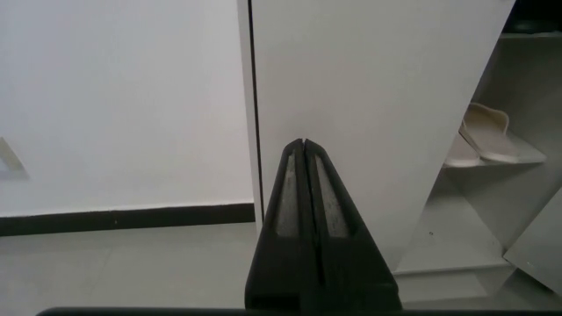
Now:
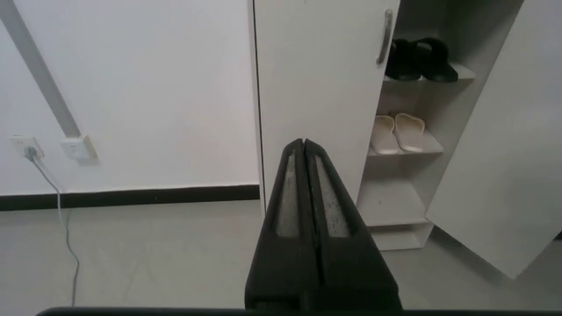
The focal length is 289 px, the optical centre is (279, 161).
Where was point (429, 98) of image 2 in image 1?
[513, 81]
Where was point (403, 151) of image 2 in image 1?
[485, 162]
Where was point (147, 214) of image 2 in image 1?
[100, 246]
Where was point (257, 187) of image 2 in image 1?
[252, 205]
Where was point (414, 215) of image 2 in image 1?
[485, 256]
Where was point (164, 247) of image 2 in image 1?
[119, 297]
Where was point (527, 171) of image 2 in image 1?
out of view
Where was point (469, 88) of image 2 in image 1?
out of view
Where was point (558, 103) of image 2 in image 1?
out of view
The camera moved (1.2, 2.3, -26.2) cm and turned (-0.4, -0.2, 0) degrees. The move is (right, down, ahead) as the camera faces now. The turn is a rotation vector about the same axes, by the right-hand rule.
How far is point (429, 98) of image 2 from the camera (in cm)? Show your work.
Same point in image 1: (513, 81)
Lens distortion: small
With the camera's turn undone = (513, 81) rotated by (0.4, 0.2, 0) degrees = (515, 79)
Shift in x = 515 - 429 = 86 px
Pixels from centre = 515 - 279 = 236 px
Depth = (focal length × move right - pixels from centre × move ahead) / shift = (289 × 1.2 - 236 × (-26.2)) / 86 = (346.8 - (-6183.2)) / 86 = 6530 / 86 = 75.9 cm
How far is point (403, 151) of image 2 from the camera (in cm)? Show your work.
Same point in image 1: (485, 162)
Lens distortion: small
With the camera's turn undone = (485, 162) rotated by (0.4, 0.2, 0) degrees = (487, 160)
Shift in x = 487 - 403 = 84 px
Pixels from centre = 487 - 279 = 208 px
Depth = (focal length × move right - pixels from centre × move ahead) / shift = (289 × 1.2 - 208 × (-26.2)) / 84 = (346.8 - (-5449.6)) / 84 = 5796.4 / 84 = 69.0 cm
